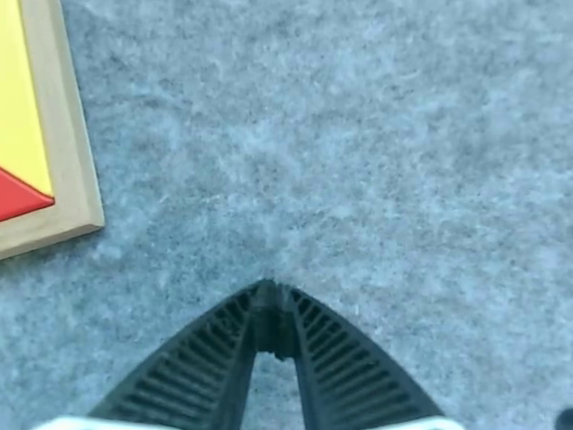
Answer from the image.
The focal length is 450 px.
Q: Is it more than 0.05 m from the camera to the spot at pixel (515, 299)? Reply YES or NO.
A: YES
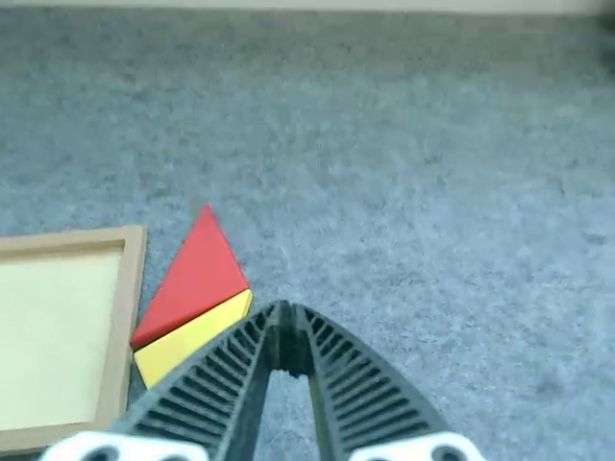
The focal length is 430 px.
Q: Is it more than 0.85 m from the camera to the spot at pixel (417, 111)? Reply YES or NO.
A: NO
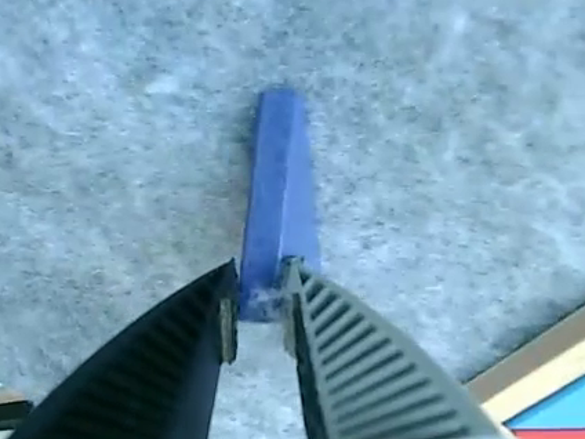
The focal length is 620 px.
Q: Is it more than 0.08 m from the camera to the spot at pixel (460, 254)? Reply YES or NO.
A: YES
